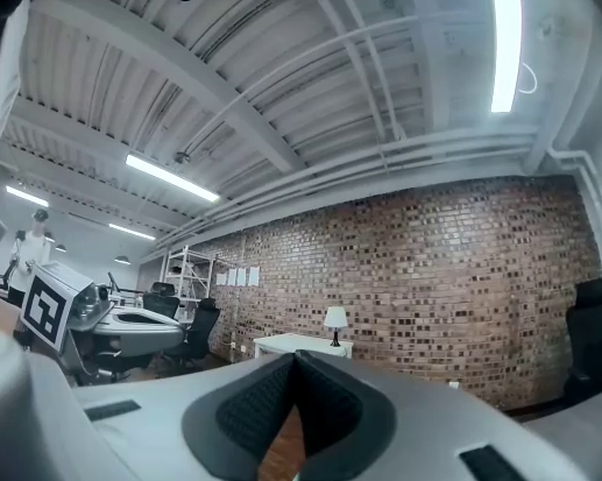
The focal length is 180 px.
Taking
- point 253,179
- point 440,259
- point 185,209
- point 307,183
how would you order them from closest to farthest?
point 440,259, point 307,183, point 253,179, point 185,209

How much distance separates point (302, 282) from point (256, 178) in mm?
1678

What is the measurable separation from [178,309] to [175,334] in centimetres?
341.8

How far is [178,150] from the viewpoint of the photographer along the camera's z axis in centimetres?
193.5

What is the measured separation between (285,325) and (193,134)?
2.539 metres

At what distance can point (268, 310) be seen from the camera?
7.052 feet

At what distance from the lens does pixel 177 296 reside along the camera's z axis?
246.4 cm

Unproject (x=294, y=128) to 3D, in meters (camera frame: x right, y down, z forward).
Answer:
(-0.068, -1.209, 1.753)

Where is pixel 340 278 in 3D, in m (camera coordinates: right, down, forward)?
(0.421, 0.403, 1.806)

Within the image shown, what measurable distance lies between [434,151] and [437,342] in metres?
1.699

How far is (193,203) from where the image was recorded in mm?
3203

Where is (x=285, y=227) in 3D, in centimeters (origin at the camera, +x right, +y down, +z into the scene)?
(-21.0, -18.1, 244.0)

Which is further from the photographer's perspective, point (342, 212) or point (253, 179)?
point (253, 179)

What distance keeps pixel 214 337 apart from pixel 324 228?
253.2cm

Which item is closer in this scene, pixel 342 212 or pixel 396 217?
pixel 396 217

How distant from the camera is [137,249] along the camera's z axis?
466.3 cm

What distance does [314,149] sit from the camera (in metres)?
2.030

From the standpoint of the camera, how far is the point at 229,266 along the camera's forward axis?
112.26 inches

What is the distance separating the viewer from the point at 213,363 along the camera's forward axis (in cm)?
209.5

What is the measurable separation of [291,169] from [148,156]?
6.845 feet

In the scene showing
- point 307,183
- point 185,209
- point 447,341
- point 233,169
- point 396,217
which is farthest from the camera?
point 185,209

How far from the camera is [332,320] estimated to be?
1.405 m
